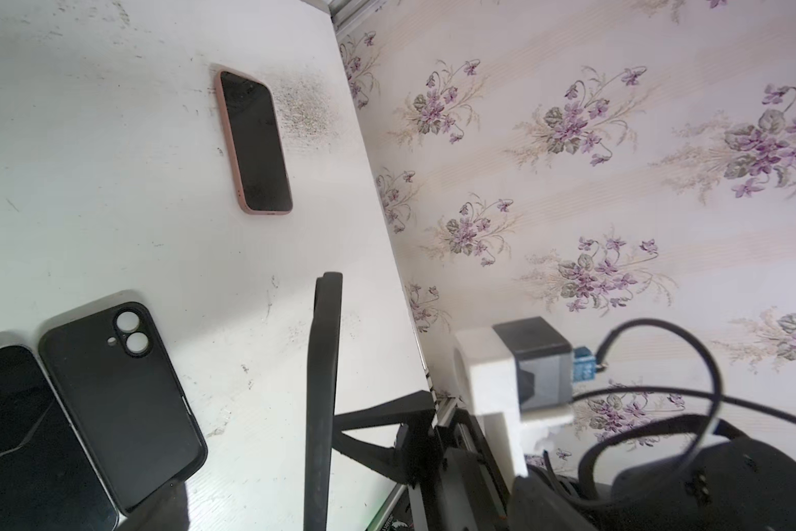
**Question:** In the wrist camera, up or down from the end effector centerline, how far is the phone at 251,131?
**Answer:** Up: 7.2cm.

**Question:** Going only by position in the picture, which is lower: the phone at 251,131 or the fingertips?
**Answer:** The fingertips.

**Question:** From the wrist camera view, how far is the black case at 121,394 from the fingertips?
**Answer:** 25.8cm.

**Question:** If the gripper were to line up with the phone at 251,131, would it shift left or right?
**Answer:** Left.

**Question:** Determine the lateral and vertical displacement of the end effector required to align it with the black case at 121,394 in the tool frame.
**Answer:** Left: 18.4cm and down: 9.7cm.

